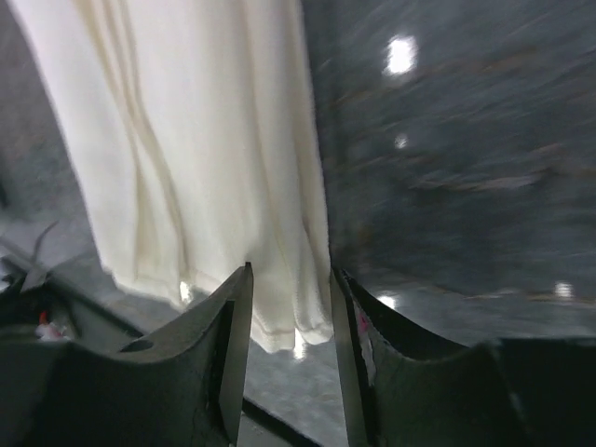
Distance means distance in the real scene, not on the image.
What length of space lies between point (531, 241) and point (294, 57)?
9.4cm

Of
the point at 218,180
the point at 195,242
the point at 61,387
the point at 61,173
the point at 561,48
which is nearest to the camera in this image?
the point at 61,387

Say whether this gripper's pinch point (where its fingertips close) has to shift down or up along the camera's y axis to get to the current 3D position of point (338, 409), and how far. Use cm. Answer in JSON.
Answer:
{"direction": "down", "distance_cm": 7.7}

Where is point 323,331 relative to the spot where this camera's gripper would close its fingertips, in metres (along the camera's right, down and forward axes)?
(0.015, 0.029, 0.021)

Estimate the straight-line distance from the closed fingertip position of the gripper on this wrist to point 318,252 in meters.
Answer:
0.01

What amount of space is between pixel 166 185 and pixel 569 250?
0.17 m

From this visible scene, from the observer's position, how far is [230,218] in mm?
175

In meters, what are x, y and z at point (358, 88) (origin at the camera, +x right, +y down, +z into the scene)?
(0.019, -0.043, 0.115)

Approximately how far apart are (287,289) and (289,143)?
0.228ft

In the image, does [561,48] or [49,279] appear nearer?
[561,48]

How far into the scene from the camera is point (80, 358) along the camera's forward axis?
0.04 m

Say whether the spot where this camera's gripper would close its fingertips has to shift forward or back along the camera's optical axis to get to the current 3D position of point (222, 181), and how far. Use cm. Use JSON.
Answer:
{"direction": "forward", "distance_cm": 1.9}

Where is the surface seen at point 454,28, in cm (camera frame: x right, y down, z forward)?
(4.1, -5.1, 9.3)

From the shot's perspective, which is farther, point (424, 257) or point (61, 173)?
point (61, 173)

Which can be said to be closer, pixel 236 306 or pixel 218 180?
pixel 236 306

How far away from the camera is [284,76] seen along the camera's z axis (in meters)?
0.13

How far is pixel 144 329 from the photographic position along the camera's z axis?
31.3cm

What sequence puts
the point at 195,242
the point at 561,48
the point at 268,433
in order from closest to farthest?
the point at 561,48
the point at 195,242
the point at 268,433

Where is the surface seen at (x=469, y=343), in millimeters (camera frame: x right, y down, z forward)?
(62, 42, 128)

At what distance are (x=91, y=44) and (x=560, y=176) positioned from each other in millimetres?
211

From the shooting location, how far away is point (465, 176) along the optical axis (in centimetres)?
10.7

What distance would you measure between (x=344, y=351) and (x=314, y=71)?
0.09 meters

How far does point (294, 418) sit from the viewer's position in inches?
8.81

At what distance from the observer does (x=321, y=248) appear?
0.15 m

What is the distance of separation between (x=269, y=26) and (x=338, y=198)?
64 millimetres

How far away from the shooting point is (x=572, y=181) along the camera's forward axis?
0.300ft

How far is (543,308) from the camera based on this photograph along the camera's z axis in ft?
0.36
